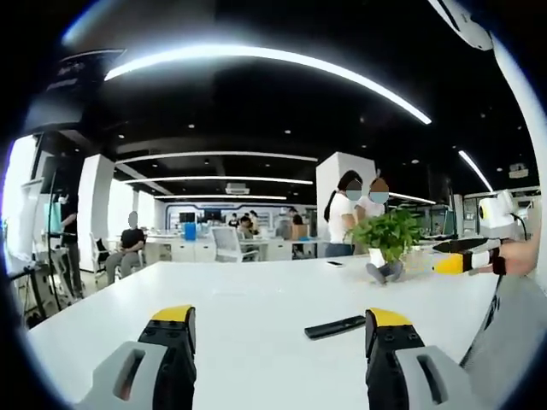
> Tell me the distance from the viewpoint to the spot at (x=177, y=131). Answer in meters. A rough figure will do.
2.36 m.
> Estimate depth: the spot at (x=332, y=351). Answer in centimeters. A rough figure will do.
26 cm.
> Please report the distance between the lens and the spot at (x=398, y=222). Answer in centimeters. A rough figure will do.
68 cm.
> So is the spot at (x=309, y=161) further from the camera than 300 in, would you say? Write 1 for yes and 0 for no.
0
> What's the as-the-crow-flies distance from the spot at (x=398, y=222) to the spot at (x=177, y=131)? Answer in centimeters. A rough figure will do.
319 cm.
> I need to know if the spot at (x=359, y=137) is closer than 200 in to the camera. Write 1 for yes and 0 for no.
1
